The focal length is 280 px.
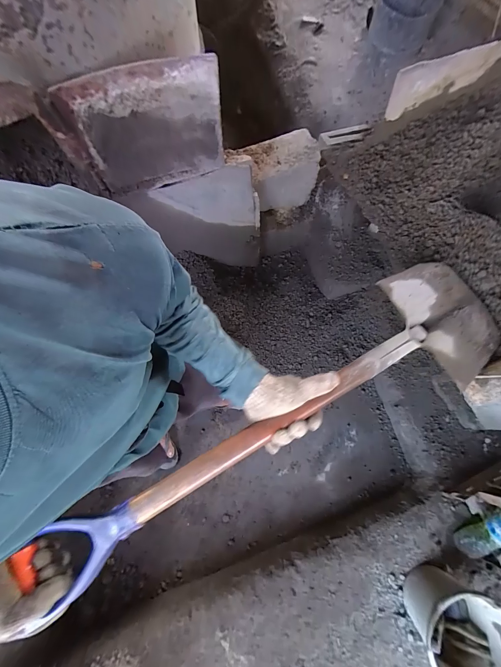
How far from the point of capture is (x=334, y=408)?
128.5 centimetres

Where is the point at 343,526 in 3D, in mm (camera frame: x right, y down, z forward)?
(347, 722, 1046)

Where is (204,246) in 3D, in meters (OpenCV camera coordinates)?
(-0.193, -0.367, 1.179)

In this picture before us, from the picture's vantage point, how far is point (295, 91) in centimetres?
141.8

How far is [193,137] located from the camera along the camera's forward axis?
2.677ft

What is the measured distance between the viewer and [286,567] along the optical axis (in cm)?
96.8

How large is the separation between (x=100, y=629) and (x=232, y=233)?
147.4 cm

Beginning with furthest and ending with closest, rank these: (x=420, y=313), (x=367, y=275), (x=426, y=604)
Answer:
(x=367, y=275) > (x=426, y=604) > (x=420, y=313)

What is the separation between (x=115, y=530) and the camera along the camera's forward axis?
0.38 meters

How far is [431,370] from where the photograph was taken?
1195 mm

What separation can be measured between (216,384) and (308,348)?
958 mm

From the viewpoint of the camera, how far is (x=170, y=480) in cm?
40.5

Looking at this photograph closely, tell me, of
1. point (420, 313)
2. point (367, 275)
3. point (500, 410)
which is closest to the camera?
point (420, 313)

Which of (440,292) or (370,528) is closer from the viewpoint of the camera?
(440,292)

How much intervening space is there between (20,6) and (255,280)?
1.04 meters

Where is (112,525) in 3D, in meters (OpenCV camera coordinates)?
(-0.190, 0.264, 0.385)

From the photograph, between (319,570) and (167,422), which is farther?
(319,570)

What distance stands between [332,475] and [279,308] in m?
0.79

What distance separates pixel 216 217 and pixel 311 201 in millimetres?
542

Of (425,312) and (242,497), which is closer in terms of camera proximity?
(425,312)

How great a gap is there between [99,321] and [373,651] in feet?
4.43

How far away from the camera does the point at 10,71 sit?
0.56 metres

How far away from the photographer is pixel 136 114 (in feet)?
2.39
